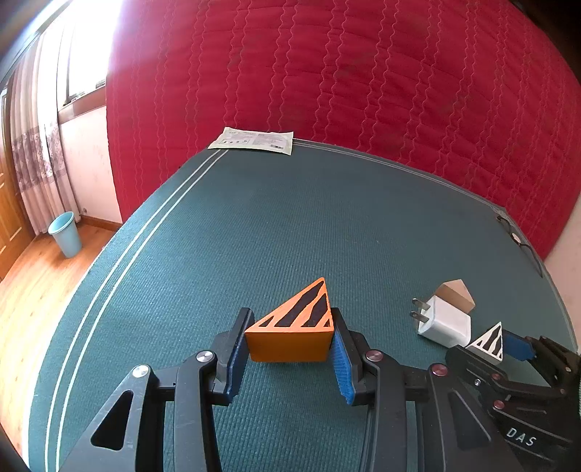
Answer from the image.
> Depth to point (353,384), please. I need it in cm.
about 6.5 cm
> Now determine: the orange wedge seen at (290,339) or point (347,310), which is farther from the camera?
point (347,310)
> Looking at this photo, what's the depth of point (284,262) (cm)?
about 18.2 cm
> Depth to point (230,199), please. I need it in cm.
about 23.6 cm
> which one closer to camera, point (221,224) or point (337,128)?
point (221,224)
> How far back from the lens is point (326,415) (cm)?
about 10.2 cm
